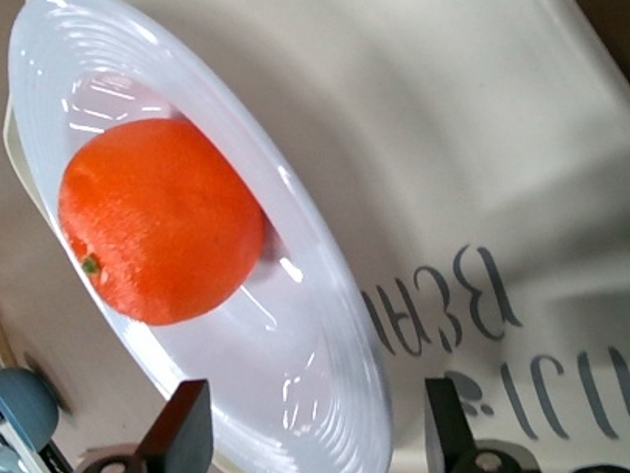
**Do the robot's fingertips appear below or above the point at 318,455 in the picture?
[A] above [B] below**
[A]

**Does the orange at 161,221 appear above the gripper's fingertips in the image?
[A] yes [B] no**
[A]

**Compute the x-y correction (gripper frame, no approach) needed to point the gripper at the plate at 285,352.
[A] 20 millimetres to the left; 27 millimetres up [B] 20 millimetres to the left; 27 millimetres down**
[B]

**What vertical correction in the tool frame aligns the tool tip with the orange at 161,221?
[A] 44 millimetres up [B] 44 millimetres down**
[A]

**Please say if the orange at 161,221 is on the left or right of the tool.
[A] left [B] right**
[A]

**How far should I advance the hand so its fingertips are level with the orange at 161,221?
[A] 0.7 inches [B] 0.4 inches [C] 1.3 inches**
[C]

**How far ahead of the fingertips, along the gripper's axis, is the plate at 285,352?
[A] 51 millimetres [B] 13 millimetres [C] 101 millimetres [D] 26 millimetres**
[C]

